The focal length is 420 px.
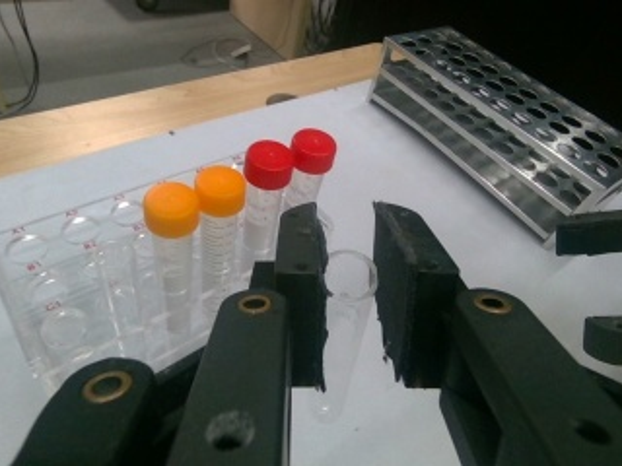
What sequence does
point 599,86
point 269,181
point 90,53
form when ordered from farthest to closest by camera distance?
point 90,53, point 599,86, point 269,181

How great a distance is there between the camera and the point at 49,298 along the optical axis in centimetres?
17.7

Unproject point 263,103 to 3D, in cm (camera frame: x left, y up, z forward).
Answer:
(5.3, 14.5, 47.2)

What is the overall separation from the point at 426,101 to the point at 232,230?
0.299m

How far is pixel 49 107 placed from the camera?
55.97 inches

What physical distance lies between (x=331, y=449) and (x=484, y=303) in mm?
186

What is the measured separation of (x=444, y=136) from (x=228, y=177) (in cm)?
31.1

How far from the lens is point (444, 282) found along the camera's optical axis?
79 mm

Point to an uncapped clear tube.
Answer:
(345, 321)

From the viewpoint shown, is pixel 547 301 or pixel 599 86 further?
pixel 599 86

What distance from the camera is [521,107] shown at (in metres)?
0.374

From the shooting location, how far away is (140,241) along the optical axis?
0.207 meters

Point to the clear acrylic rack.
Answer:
(74,292)

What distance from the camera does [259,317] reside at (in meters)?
0.070

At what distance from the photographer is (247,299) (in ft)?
0.248

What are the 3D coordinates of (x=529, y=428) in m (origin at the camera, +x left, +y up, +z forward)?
(-0.025, -0.023, 0.049)

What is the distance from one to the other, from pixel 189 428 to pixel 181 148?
34.3cm

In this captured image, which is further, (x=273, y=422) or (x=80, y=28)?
(x=80, y=28)

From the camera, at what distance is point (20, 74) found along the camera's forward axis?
4.912ft
